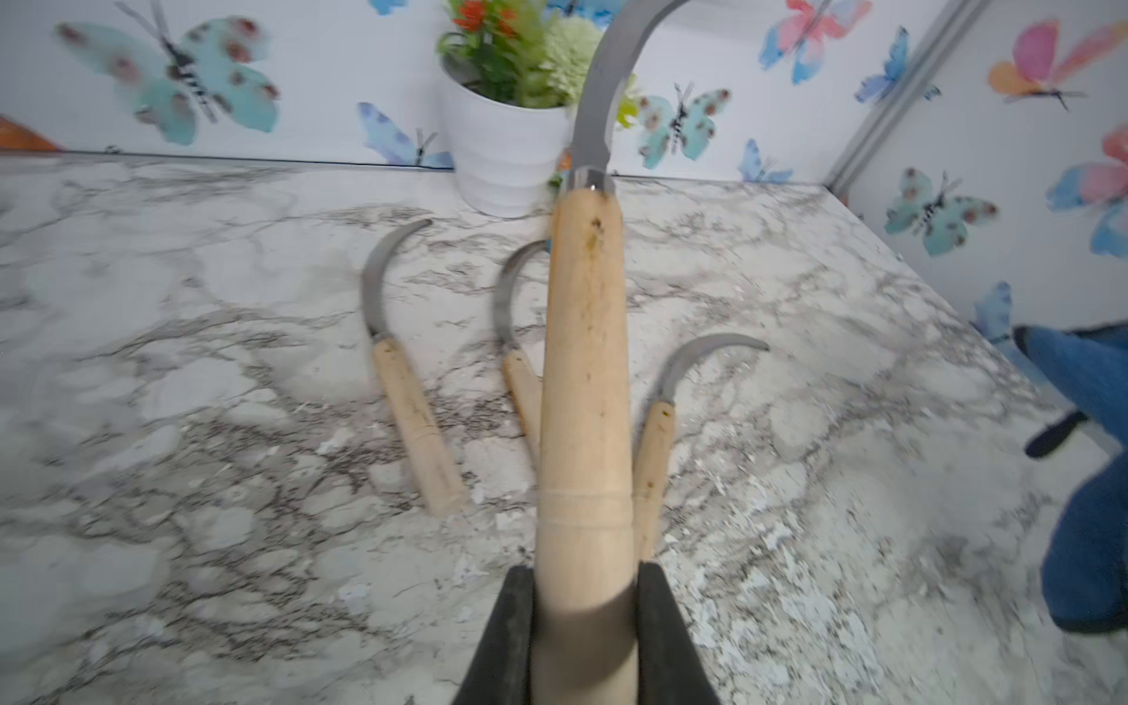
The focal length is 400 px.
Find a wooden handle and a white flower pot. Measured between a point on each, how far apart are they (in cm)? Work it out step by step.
Wooden handle: at (440, 486), depth ≈ 24.6 cm
White flower pot: at (507, 140), depth ≈ 34.9 cm
Difference across the image ≈ 25.5 cm
Depth difference = 34.9 - 24.6 = 10.3 cm
Total distance = √(difference across the image² + depth difference²) = √(25.5² + 10.3²) = 27.5 cm
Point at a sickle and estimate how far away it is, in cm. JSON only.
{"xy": [652, 459], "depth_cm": 27.8}
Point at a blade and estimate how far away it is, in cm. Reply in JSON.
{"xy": [373, 270], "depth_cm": 34.9}
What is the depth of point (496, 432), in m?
0.287
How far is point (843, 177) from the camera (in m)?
0.691
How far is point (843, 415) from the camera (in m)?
0.371
